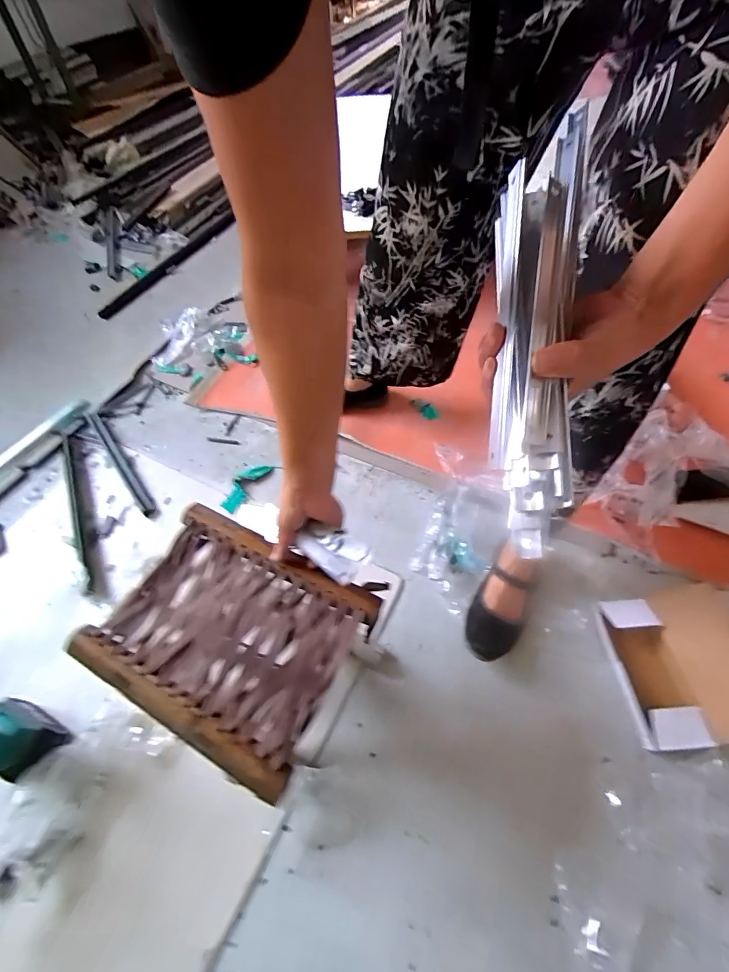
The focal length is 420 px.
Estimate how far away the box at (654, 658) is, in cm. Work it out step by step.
Endpoints: (666, 590), (666, 752)
Actual span ~ 25.9 cm
Span in pixels = 752 - 590 = 162 px
Distance from the camera = focal length * actual span / span in pixels = 420 * 25.9 / 162 = 67.1 cm
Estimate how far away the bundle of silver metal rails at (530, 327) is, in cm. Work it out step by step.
Endpoints: (562, 123), (542, 557)
Actual span ~ 30.5 cm
Span in pixels = sqrt((562 - 542)**2 + (557 - 123)**2) = 434 px
Distance from the camera = focal length * actual span / span in pixels = 420 * 30.5 / 434 = 29.5 cm
